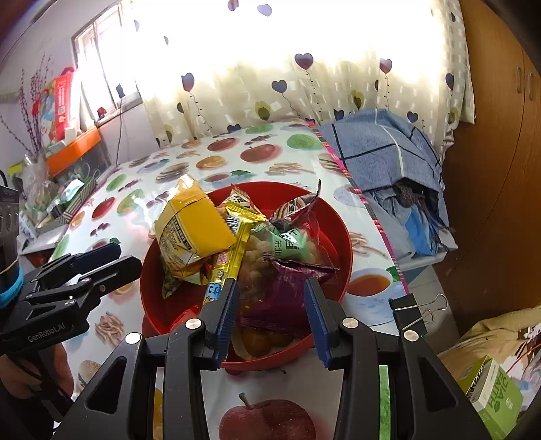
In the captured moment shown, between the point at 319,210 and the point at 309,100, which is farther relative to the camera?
the point at 309,100

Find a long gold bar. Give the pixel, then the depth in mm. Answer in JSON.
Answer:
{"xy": [233, 257], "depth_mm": 157}

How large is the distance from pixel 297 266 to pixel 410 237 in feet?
1.63

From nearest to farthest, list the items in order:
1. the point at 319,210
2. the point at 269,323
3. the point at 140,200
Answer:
the point at 269,323
the point at 319,210
the point at 140,200

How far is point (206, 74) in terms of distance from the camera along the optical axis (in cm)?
47.7

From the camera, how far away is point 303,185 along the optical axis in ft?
1.11

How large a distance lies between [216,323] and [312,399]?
0.13m

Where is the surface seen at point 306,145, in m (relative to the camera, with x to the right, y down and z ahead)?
(0.083, -0.192, 0.442)

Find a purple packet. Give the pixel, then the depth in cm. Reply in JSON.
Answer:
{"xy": [287, 294], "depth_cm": 14.5}

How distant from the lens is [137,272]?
13.5 centimetres

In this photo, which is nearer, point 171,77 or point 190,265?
point 190,265

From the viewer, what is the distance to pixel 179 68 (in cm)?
45.7

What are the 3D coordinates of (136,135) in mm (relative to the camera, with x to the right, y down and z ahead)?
(-557, -391, 669)

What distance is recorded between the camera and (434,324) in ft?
2.18

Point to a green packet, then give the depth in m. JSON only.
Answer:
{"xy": [291, 240], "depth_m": 0.177}

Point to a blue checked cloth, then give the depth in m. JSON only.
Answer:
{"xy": [382, 152], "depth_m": 0.480}

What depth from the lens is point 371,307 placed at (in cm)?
18.4

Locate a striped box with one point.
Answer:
(68, 203)

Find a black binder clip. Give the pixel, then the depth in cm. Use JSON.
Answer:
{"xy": [416, 308], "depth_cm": 16.7}

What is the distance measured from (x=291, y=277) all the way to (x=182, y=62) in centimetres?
68.5

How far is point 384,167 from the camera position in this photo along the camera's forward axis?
19.05 inches

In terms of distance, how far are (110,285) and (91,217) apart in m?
0.49

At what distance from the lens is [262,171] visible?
396 mm
